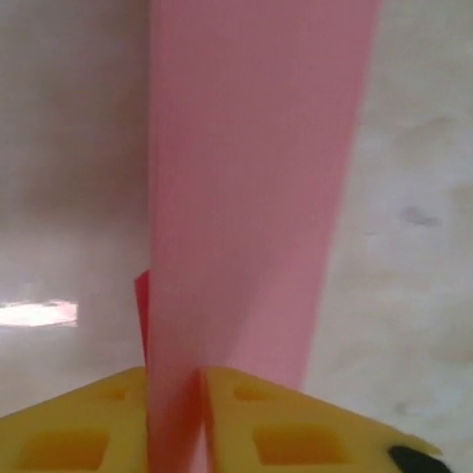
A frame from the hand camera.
Please report the distance between the lens and the paper plane @ (273,68). A rough figure will do. -> Around 13cm
In the camera's picture, would you move the gripper up or down to point at the paper plane @ (273,68)? -> Up
Say whether the paper plane @ (273,68) is left of the gripper. -> No
